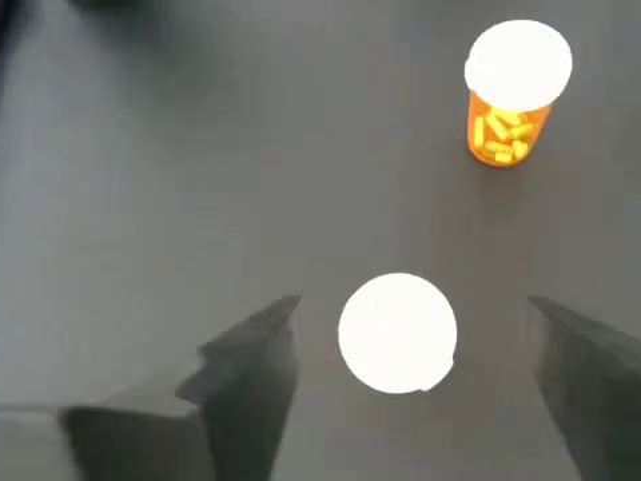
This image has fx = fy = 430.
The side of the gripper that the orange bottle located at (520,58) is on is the right.
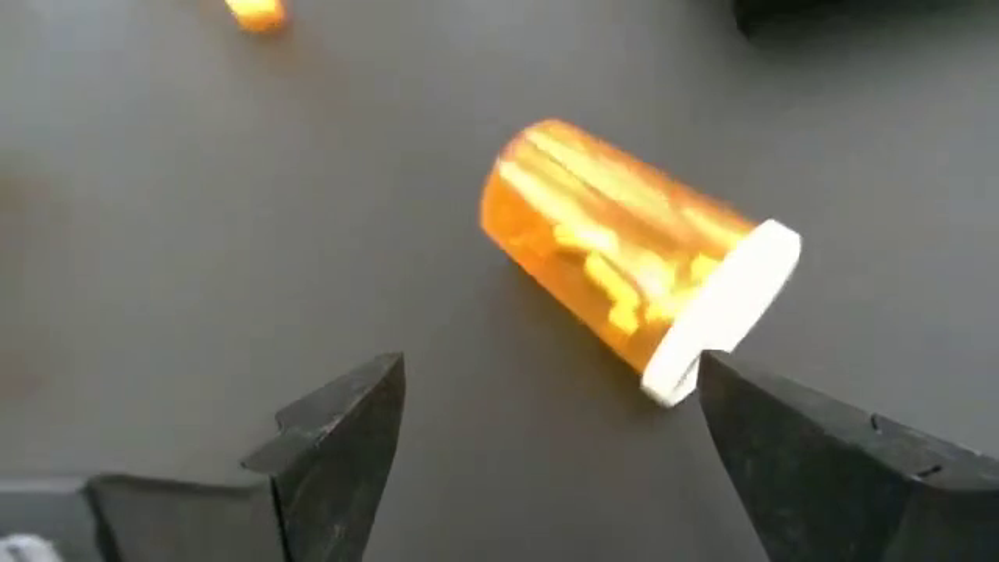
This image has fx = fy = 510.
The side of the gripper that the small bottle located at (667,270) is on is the right.
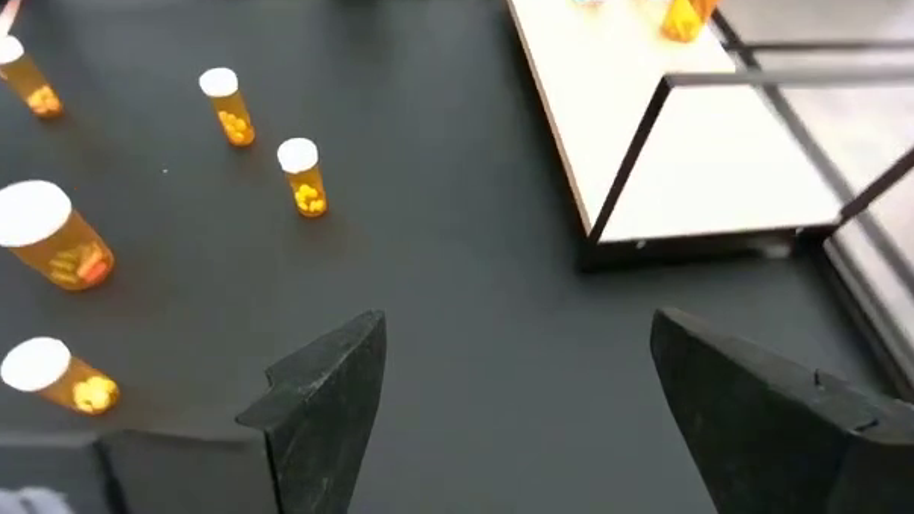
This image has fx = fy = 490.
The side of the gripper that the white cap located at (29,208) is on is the left.
